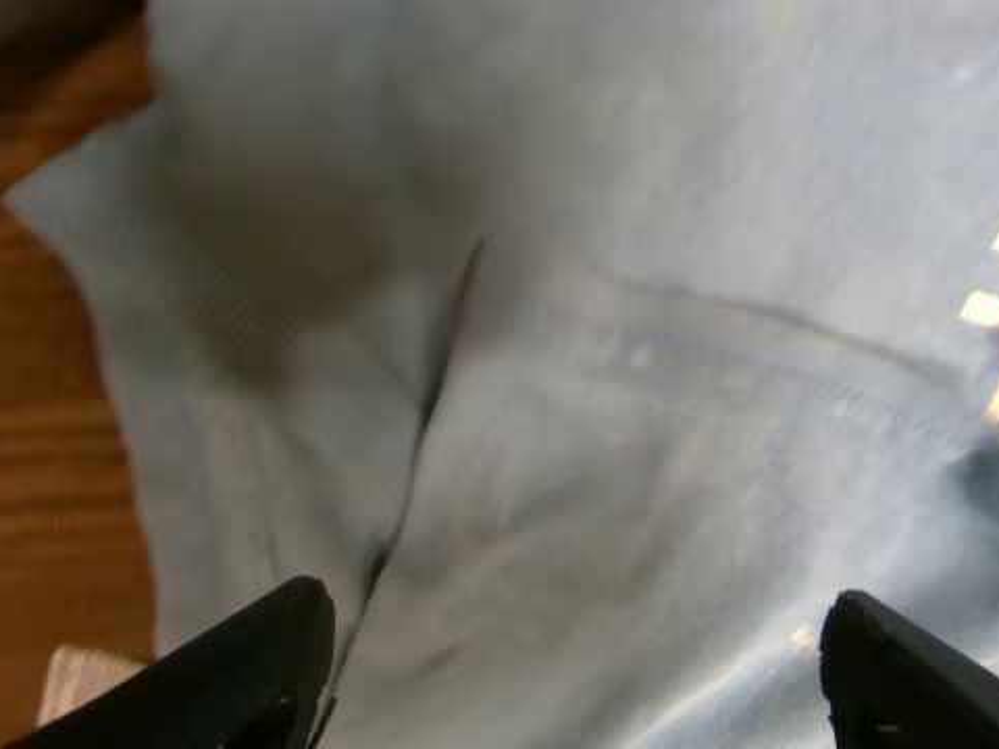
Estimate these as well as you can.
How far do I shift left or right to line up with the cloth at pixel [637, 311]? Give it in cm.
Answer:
1.1 centimetres right
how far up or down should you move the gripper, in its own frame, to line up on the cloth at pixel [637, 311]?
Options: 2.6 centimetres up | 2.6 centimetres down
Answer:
2.6 centimetres up
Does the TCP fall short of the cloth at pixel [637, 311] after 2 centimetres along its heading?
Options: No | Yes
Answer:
Yes
